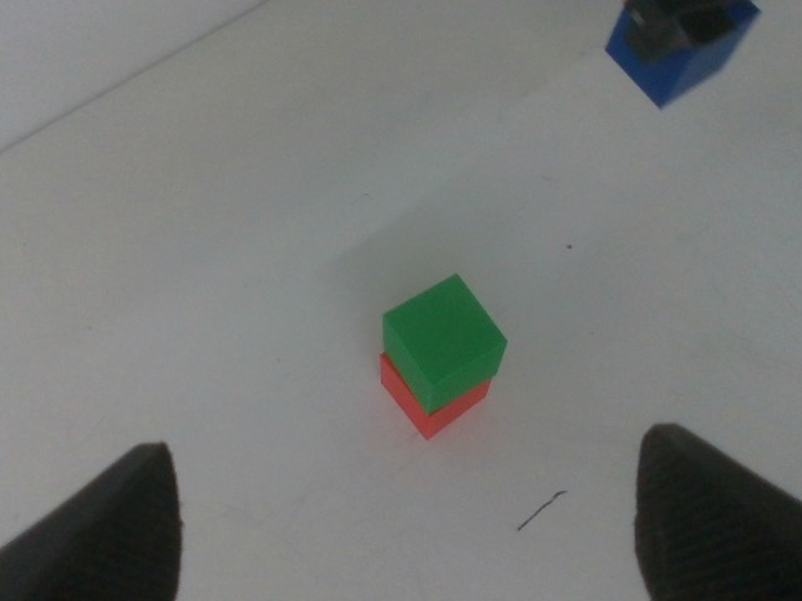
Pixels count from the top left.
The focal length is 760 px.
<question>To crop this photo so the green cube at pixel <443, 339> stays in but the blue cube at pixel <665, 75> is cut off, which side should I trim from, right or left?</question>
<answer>Right.</answer>
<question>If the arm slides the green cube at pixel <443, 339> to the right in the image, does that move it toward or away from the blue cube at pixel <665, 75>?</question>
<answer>Toward.</answer>
